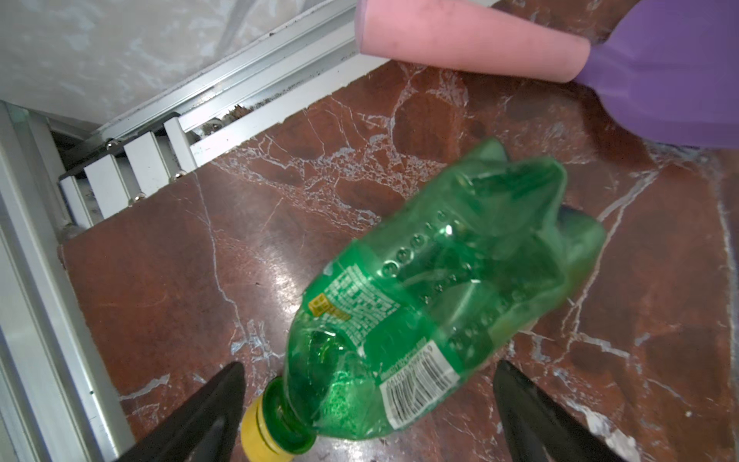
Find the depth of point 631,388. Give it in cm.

12.7cm

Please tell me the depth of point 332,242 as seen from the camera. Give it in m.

0.137m

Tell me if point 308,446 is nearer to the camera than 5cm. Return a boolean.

false

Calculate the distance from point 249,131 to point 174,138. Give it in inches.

2.1in

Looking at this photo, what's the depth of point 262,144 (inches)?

5.5in

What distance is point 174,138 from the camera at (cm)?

16.3cm

